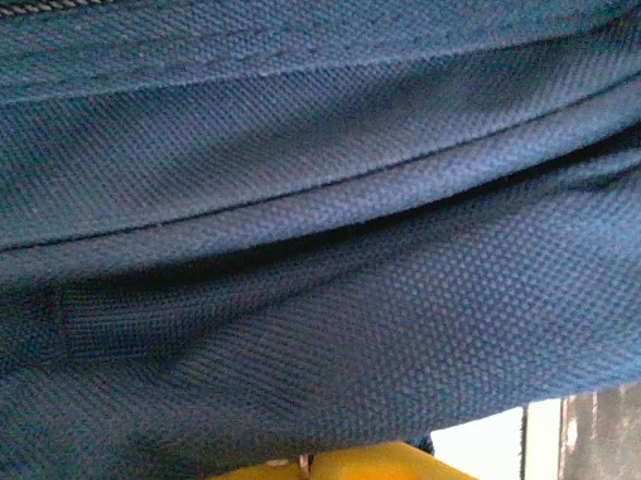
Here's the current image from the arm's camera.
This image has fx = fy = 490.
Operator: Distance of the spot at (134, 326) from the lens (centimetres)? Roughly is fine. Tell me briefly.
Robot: About 7 centimetres from the camera.
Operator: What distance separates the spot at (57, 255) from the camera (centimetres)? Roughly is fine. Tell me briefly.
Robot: About 7 centimetres from the camera.
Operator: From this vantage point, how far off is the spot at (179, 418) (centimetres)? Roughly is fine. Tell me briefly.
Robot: About 6 centimetres.
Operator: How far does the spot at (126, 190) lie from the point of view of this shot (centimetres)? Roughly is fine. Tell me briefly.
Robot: Estimated at 7 centimetres.
